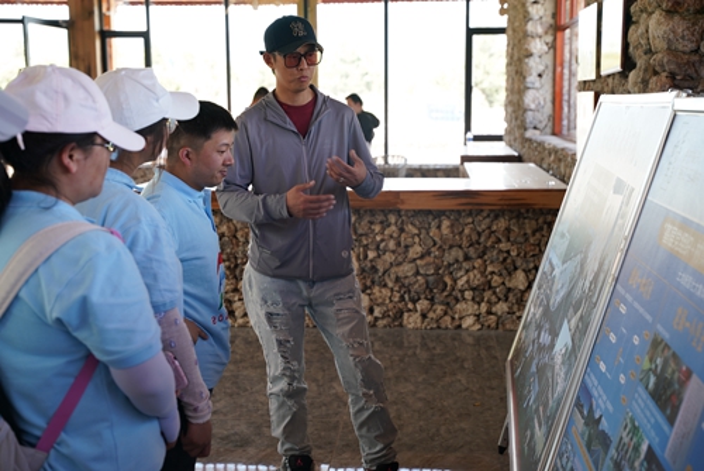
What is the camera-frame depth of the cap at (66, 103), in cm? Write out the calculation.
Edges: (5, 89), (144, 146)
Actual span parallel to the image plane ≈ 28.7 cm
Apparent span = √((144 − 5)² + (146 − 89)²) = 150 px
Focal length ≈ 1000 px
Distance from the camera = focal length × actual span / apparent span = 1000 × 28.7 / 150 = 191.3 cm
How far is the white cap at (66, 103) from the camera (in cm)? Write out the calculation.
Edges: (5, 87), (144, 144)
Actual span parallel to the image plane ≈ 28.7 cm
Apparent span = √((144 − 5)² + (144 − 87)²) = 150 px
Distance from the camera = focal length × actual span / apparent span = 1000 × 28.7 / 150 = 191.3 cm
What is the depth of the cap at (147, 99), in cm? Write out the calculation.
Edges: (107, 100), (198, 100)
Actual span parallel to the image plane ≈ 21.1 cm
Apparent span = 198 − 107 = 91 px
Distance from the camera = focal length × actual span / apparent span = 1000 × 21.1 / 91 = 231.9 cm
